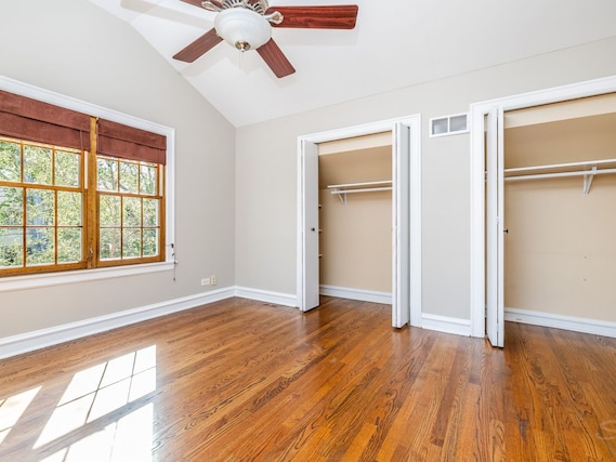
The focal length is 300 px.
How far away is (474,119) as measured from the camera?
9.40 feet

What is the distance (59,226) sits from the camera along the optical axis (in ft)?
9.48

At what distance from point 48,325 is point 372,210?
3762 mm

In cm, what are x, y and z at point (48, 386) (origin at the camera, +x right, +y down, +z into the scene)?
(-173, 104, 205)

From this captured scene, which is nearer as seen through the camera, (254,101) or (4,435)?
(4,435)

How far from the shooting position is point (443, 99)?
304 cm

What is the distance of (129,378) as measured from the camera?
84.7 inches

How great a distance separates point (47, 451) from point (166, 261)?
2439 mm

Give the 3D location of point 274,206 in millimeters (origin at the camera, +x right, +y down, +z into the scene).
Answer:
(-467, -353, 4253)

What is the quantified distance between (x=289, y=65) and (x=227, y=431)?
268 centimetres

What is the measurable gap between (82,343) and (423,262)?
11.1 ft

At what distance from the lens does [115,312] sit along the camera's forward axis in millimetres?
3240

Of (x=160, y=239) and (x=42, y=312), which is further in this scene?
(x=160, y=239)

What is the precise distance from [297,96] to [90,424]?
3603 mm

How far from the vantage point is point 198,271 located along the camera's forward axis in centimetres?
411

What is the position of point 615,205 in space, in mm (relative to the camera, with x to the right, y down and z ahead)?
(2975, -252, 2814)

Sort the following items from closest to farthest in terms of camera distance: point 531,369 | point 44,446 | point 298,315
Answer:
point 44,446 < point 531,369 < point 298,315

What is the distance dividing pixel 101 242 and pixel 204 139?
6.08 feet

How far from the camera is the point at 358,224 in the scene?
4371 millimetres

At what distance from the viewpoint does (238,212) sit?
4614 millimetres

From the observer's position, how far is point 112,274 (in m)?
3.22

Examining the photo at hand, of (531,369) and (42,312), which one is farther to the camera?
(42,312)

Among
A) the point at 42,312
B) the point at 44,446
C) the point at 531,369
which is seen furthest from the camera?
the point at 42,312
